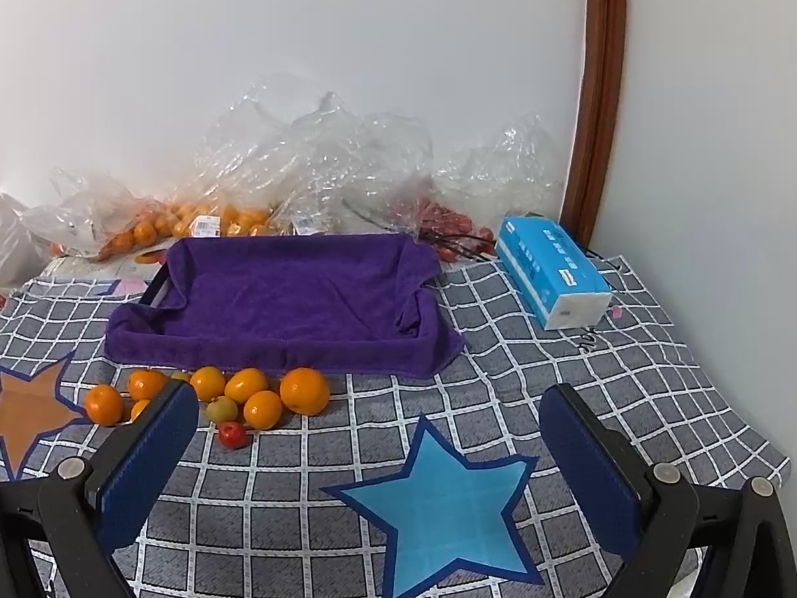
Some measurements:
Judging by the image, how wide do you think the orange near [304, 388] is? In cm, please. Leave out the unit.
4.2
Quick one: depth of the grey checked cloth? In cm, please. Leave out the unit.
21.3
